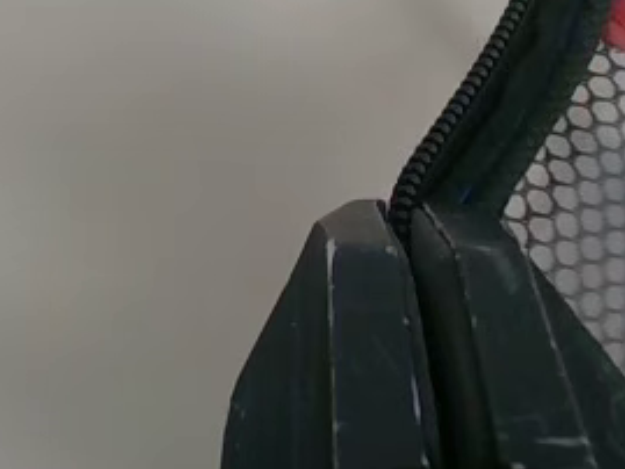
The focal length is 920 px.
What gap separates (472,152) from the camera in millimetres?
99

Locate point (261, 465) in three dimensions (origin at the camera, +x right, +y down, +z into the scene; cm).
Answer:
(-0.3, 1.5, 6.3)

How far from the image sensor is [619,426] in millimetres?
67

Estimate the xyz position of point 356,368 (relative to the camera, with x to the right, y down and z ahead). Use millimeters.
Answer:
(3, 9, 67)

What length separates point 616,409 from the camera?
0.222 feet

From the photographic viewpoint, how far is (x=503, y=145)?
0.332 ft

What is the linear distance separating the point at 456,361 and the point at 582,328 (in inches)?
0.45

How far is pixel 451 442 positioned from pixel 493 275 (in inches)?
0.59

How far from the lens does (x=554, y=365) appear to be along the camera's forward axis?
0.069 m

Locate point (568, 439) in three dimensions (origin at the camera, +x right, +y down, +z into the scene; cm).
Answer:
(1.7, 1.4, 6.4)

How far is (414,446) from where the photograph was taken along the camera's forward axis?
2.46 inches

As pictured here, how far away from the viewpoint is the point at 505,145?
10.1cm

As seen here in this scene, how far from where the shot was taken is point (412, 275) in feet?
0.252

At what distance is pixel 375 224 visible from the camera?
84 mm

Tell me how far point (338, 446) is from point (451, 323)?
15 millimetres
